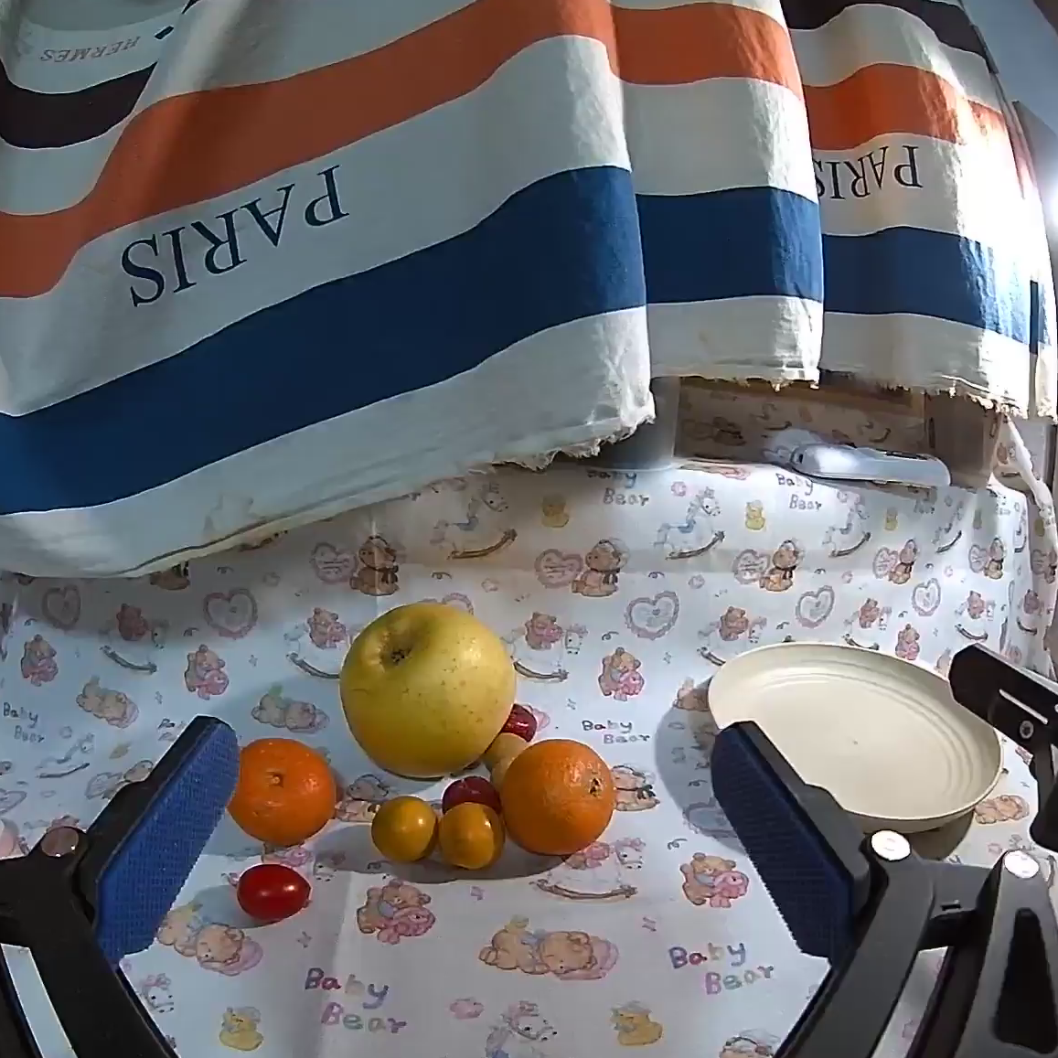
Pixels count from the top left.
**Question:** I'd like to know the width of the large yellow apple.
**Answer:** 8.2 cm

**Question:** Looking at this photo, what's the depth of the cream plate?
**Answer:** 27.3 cm

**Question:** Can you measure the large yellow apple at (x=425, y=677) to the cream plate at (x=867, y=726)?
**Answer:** 27.2 cm

